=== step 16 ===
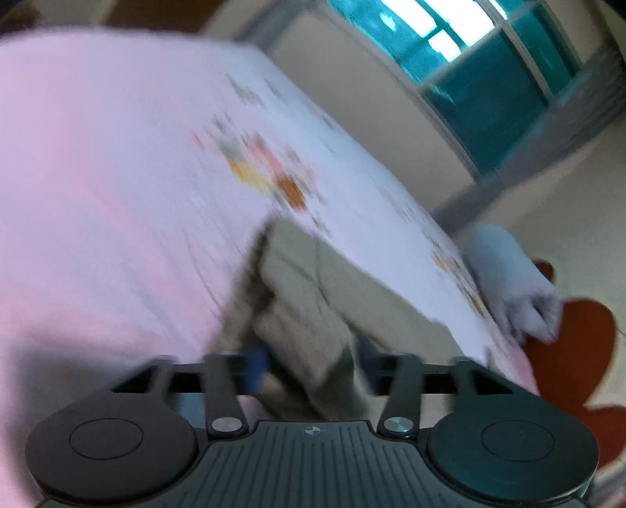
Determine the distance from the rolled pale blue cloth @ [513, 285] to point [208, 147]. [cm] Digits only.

117.4

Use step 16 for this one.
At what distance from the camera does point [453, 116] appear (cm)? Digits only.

151.3

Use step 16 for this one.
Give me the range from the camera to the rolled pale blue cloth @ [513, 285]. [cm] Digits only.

97.5

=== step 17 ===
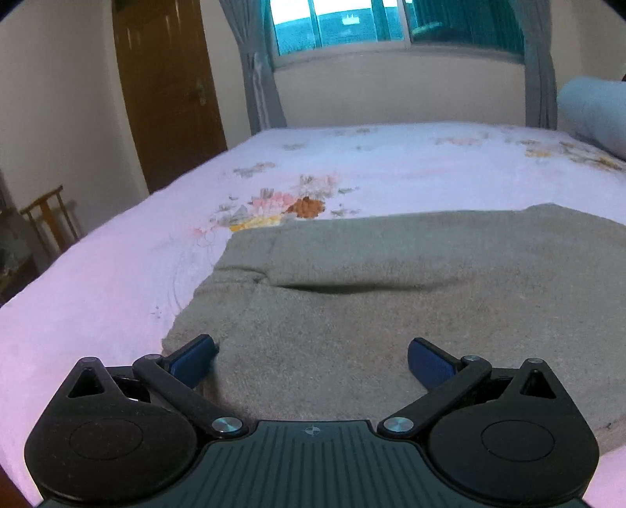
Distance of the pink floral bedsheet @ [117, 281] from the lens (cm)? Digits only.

26.4

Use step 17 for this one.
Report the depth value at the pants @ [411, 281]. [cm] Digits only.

17.2

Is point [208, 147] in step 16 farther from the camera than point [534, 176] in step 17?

no

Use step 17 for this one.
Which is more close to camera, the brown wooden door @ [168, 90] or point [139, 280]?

point [139, 280]

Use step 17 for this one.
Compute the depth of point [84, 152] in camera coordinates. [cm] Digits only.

140.1

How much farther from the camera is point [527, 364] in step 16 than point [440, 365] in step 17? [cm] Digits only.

100.9

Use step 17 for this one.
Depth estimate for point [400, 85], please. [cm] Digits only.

131.4

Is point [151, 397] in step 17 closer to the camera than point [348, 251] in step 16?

yes

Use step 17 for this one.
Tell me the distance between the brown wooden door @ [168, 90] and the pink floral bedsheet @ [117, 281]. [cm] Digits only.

188.0

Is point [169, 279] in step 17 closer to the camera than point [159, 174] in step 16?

no

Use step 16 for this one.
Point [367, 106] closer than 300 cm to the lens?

yes

